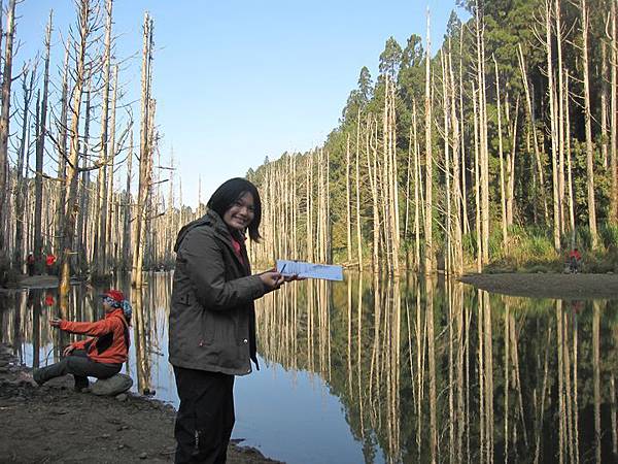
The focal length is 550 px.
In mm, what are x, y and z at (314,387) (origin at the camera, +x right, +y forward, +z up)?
(71, 6820, -1935)

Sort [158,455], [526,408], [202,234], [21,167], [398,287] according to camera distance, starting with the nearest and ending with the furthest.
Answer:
[202,234] → [158,455] → [526,408] → [398,287] → [21,167]

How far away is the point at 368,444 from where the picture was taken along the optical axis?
15.1 feet

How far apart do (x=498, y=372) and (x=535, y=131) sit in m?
24.3

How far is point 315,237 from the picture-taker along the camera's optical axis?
218 ft

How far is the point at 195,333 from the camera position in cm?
261

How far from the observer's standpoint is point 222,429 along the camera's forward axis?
8.91 feet

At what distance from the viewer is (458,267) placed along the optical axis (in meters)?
27.4

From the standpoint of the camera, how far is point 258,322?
13.3 metres

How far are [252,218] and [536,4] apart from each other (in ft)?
101

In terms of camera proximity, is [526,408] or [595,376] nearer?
[526,408]

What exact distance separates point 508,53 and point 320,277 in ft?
101

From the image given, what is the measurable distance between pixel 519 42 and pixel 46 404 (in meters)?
30.0

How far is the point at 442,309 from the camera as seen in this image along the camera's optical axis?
14070mm

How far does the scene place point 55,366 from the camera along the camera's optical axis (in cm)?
623

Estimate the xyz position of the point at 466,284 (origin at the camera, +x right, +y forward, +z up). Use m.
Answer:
(7.10, 24.72, -2.35)

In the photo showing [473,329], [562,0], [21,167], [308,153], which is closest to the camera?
[473,329]

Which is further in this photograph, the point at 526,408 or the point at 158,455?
the point at 526,408

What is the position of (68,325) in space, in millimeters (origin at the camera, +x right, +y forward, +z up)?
(-2567, 5832, -995)

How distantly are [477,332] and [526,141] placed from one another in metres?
25.1

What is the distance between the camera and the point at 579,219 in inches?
1125

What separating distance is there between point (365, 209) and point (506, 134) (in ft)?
67.7

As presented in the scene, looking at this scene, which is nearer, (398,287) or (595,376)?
(595,376)
